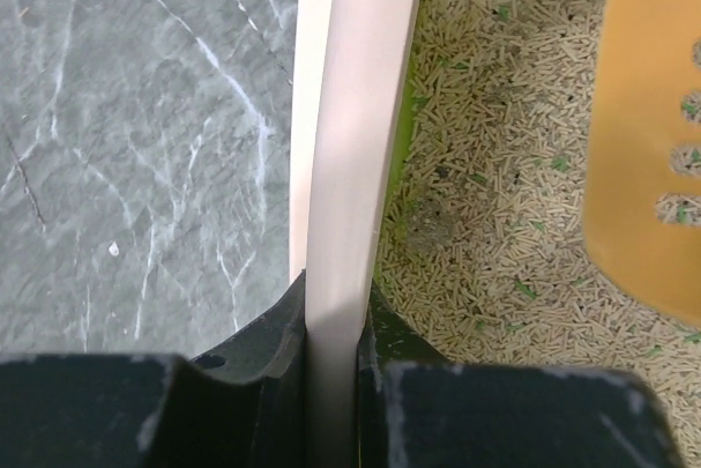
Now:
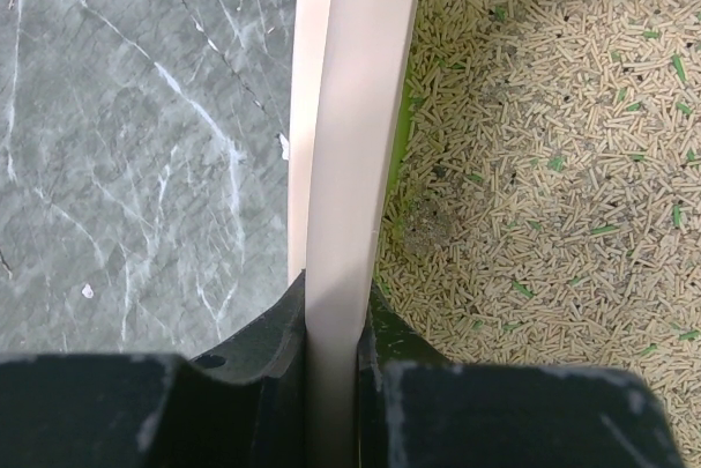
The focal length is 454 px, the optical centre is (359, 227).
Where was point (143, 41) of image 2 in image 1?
[188, 16]
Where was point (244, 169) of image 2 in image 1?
[272, 144]
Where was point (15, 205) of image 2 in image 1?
[55, 162]
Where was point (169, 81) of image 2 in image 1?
[208, 56]
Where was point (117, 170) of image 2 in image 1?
[152, 137]
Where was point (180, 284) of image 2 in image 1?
[201, 249]
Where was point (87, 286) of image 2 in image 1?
[114, 244]
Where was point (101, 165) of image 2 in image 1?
[137, 131]
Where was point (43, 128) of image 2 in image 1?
[87, 93]
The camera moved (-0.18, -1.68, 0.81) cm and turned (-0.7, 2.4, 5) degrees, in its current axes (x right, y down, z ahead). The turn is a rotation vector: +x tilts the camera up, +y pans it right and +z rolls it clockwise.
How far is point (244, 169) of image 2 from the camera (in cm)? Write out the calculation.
Match in image 1: (272, 144)
Lens distortion: small
Without the rotation = (272, 144) rotated by (0.7, -2.4, -5) degrees = (245, 146)
Shift in y = 146 - 169 = -23 px
Pixels from centre = 146 - 227 = -81 px
Depth = (focal length * move down - pixels from centre * move ahead) / shift = (454 * (-1.68) - (-81) * 0.81) / (-23) = (-762.72 - (-65.61)) / (-23) = -697.11 / (-23) = 30.3 cm
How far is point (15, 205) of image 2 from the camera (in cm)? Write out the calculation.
Match in image 1: (55, 162)
Lens distortion: small
Without the rotation = (55, 162) rotated by (0.7, -2.4, -5) degrees = (21, 183)
Shift in y = 183 - 205 = -22 px
Pixels from centre = 183 - 227 = -44 px
Depth = (focal length * move down - pixels from centre * move ahead) / shift = (454 * (-1.68) - (-44) * 0.81) / (-22) = (-762.72 - (-35.64)) / (-22) = -727.08 / (-22) = 33.0 cm
